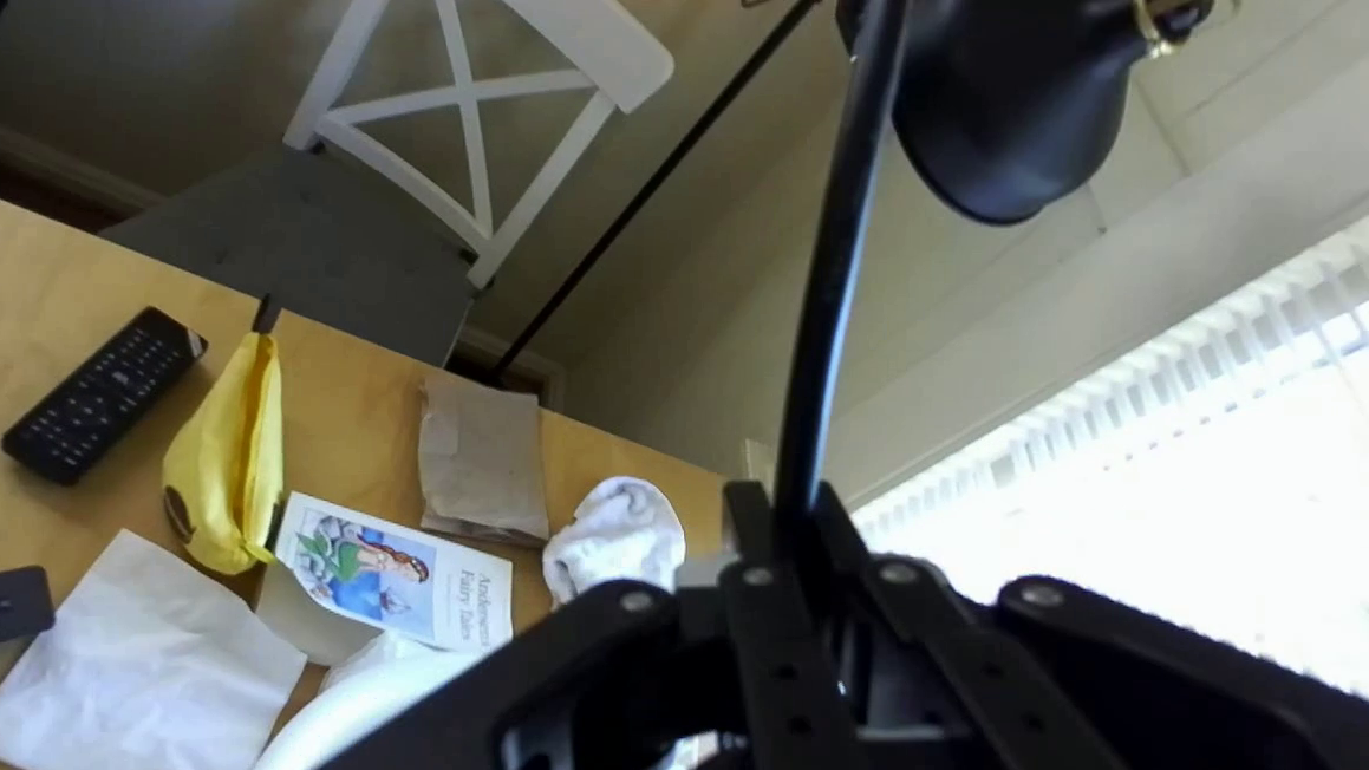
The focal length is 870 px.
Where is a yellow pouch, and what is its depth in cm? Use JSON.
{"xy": [221, 468], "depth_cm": 63.0}
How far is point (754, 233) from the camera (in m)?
1.496
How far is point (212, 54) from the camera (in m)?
1.415
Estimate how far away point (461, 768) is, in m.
0.089
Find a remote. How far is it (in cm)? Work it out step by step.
Location: (79, 421)
Endpoints: (30, 468), (176, 322)
Size in the image = √((176 − 30)² + (468 − 322)²) = 206 px
Real size ≈ 16.0 cm
Depth = focal length × real size / size in the image = 870 × 16.0 / 206 = 67.6 cm
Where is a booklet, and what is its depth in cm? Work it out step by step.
Location: (410, 582)
Endpoints: (277, 540), (511, 615)
Size in the image = √((511 − 277)² + (615 − 540)²) = 246 px
Real size ≈ 20.1 cm
Depth = focal length × real size / size in the image = 870 × 20.1 / 246 = 71.1 cm
